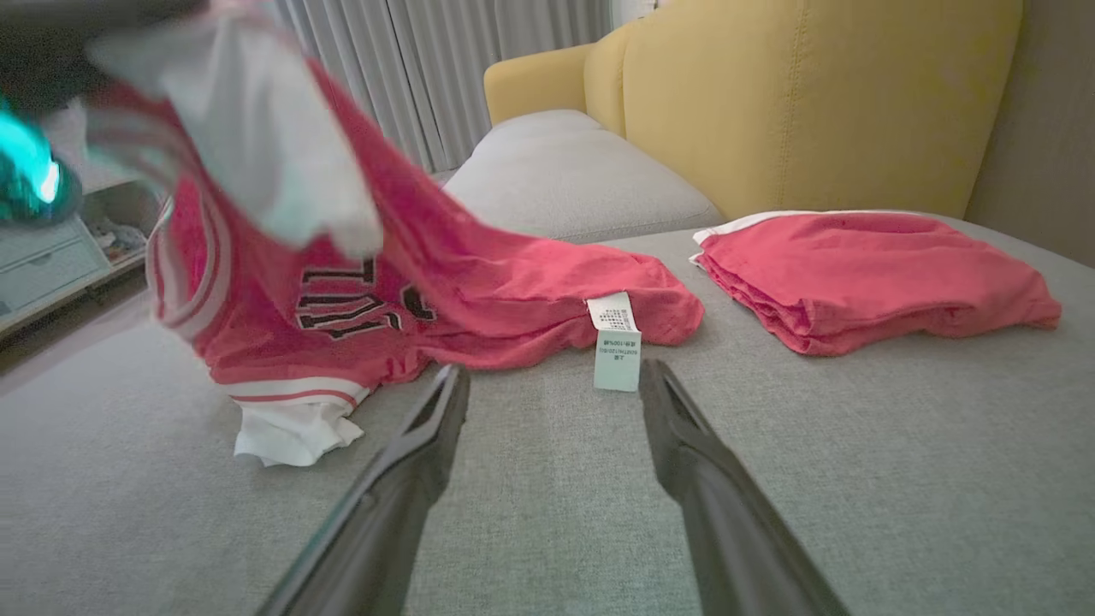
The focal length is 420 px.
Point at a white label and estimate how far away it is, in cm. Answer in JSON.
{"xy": [610, 309], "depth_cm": 25.0}
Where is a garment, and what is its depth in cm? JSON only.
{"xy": [849, 279], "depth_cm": 25.4}
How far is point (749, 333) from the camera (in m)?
0.267
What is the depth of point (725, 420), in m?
0.214
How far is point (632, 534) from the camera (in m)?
0.176
